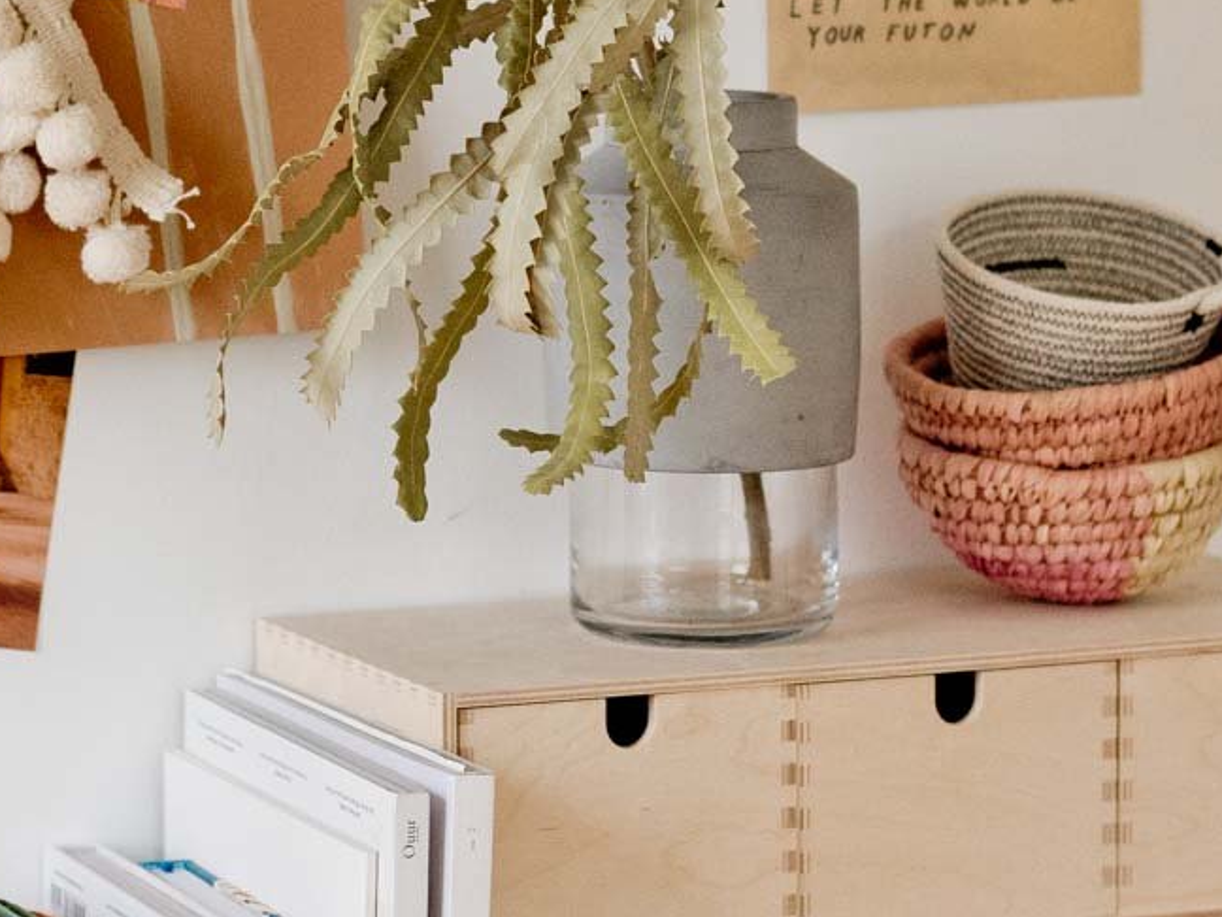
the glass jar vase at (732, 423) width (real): 12.1 centimetres
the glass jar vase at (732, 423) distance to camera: 217.8 centimetres
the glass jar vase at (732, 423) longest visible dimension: 22.1 centimetres
